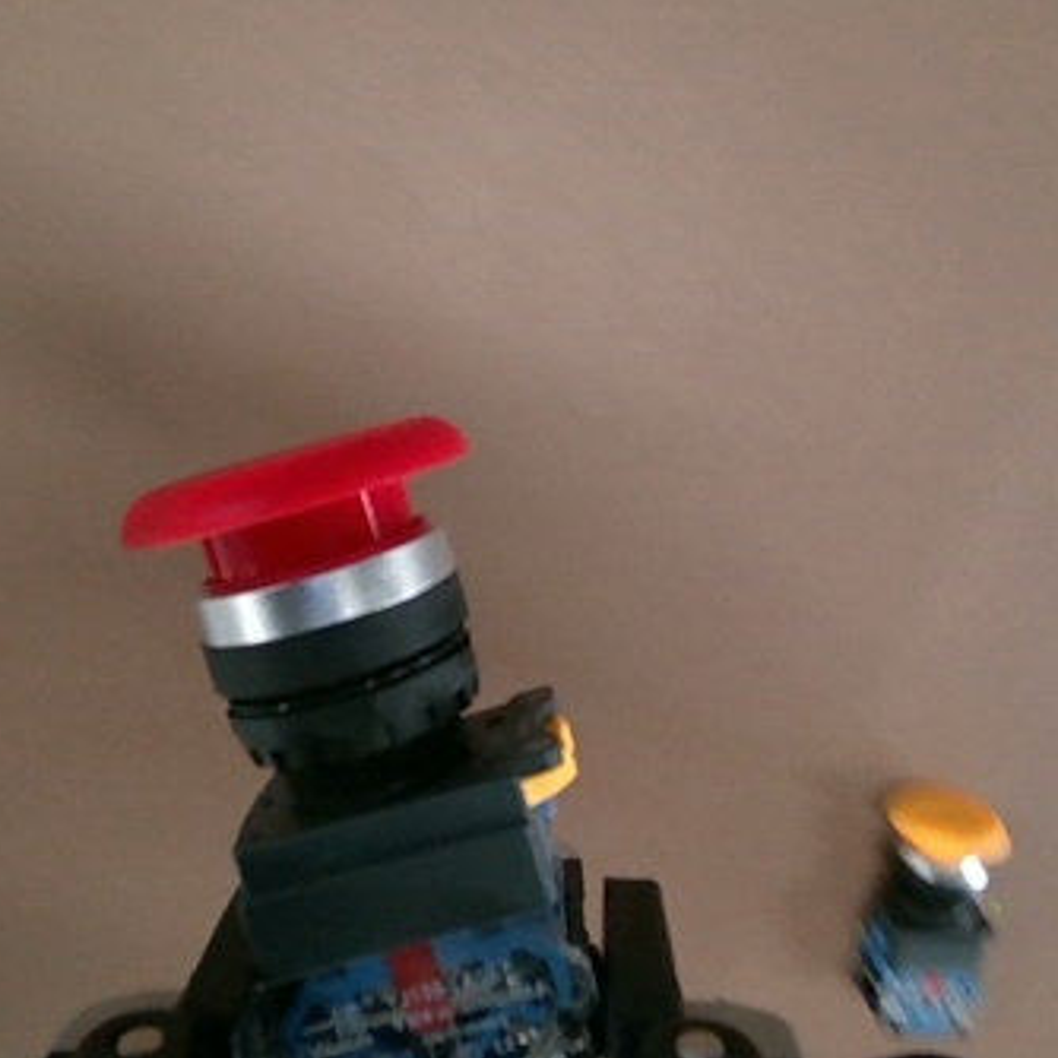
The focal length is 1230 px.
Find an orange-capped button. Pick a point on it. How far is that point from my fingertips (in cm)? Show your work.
Where the fingertips would meet: pixel (459, 951), depth ≈ 16.4 cm
Orange-capped button: pixel (939, 907), depth ≈ 42.0 cm
Forward = object depth − fingertip depth = 42.0 − 16.4 = 25.6 cm
Right of the fingertips ≈ 14.8 cm
Down from the fingertips ≈ 7.9 cm
Distance = √(forward² + right² + down²) = √(25.6² + 14.8² + 7.9²) = 30.6 cm
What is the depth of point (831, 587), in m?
0.414
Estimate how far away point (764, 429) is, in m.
0.399
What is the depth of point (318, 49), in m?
0.359
